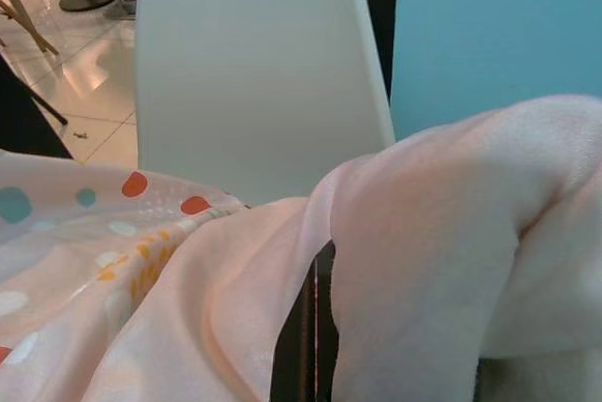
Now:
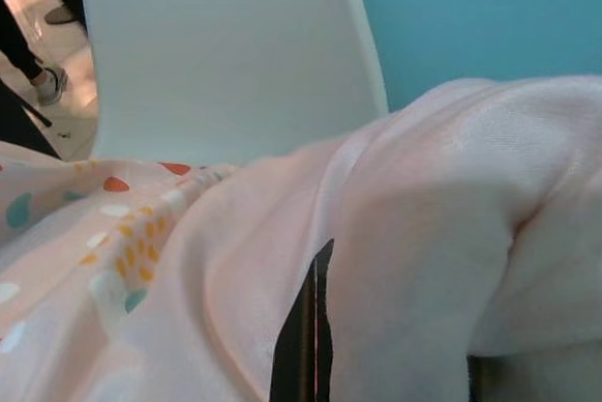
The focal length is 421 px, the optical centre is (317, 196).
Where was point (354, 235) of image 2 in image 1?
moved
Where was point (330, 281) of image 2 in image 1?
on the gripper
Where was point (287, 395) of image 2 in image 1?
on the gripper
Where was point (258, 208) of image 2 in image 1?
out of view
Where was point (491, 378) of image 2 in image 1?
on the gripper
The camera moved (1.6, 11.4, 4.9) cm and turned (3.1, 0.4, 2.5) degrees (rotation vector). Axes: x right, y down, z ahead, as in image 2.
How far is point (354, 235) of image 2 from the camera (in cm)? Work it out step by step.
Match in image 1: it moved, so can't triangulate
Depth ≈ 6.6 cm
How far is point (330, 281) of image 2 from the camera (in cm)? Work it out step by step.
Match in image 1: it moves with the camera, so can't triangulate
Depth ≈ 7.0 cm
